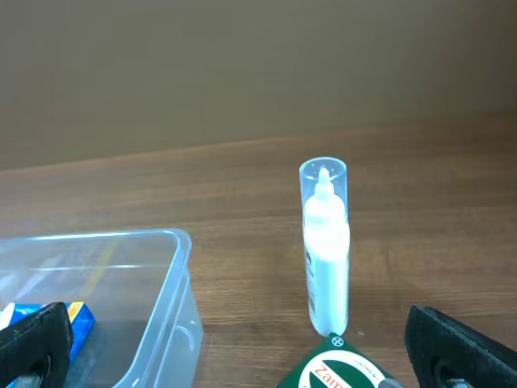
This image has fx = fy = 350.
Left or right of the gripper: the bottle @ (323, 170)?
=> Easy: right.
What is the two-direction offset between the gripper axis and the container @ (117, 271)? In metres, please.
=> It's 0.112 metres left and 0.113 metres down.
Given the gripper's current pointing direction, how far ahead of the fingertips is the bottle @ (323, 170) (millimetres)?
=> 127 millimetres along the approach axis.
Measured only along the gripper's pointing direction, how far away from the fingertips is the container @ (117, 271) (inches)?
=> Approx. 6.7 inches.
